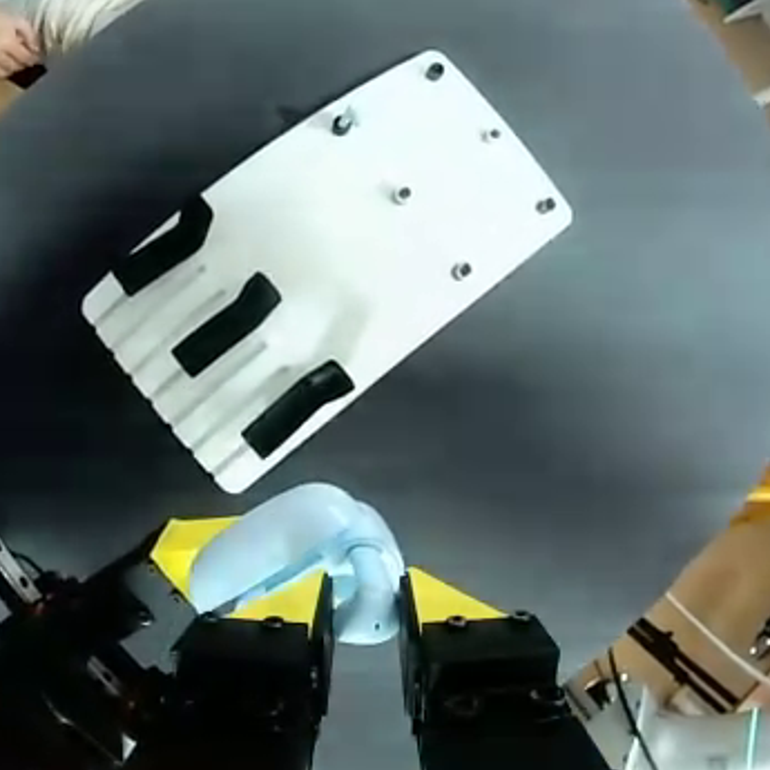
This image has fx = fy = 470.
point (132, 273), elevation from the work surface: 31 millimetres
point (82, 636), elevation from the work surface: 171 millimetres
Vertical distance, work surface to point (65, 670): 175 millimetres
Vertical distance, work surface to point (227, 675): 223 millimetres
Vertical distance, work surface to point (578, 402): 0 millimetres
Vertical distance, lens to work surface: 290 millimetres
